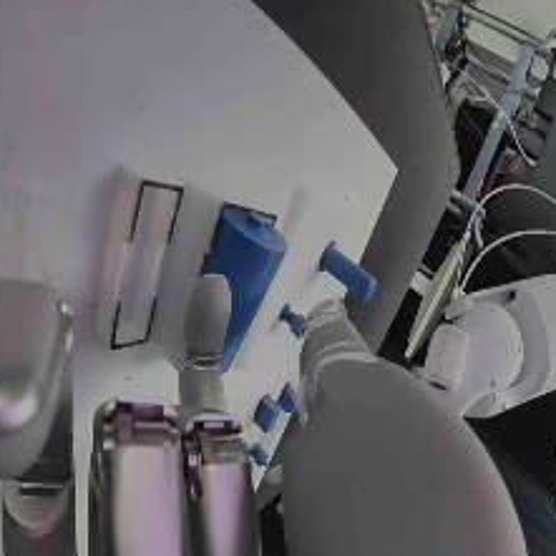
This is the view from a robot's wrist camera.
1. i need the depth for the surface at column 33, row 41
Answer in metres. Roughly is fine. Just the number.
0.07
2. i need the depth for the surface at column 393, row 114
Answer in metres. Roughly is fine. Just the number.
0.28
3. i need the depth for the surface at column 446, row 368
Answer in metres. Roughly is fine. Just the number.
0.31
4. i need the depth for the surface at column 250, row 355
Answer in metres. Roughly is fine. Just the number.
0.24
